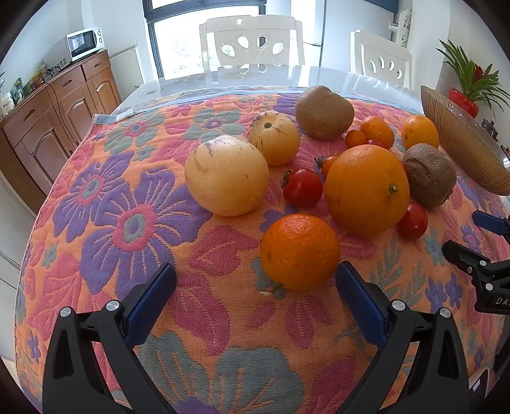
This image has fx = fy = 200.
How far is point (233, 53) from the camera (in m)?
0.519
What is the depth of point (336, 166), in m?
0.108
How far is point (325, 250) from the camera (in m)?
0.085
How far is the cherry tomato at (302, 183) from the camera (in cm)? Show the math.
Real size ≈ 2.6 cm
Edge pixels: (302, 168), (302, 207)
Size in the image = 207 - 168 = 39 px
Depth = focal length * real size / size in the image = 200 * 2.6 / 39 = 13.3 cm
